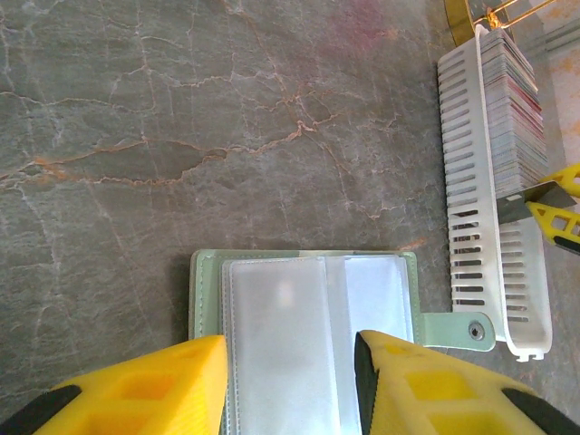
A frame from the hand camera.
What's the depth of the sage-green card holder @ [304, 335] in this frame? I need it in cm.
roughly 15.7 cm
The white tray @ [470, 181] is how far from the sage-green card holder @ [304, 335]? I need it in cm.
roughly 20.0 cm
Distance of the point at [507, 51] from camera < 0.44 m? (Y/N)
Y
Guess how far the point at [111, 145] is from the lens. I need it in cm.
roughly 13.0 cm
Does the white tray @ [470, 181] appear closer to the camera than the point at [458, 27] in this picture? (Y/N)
Y
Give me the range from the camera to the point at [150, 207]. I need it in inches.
roughly 5.3 in
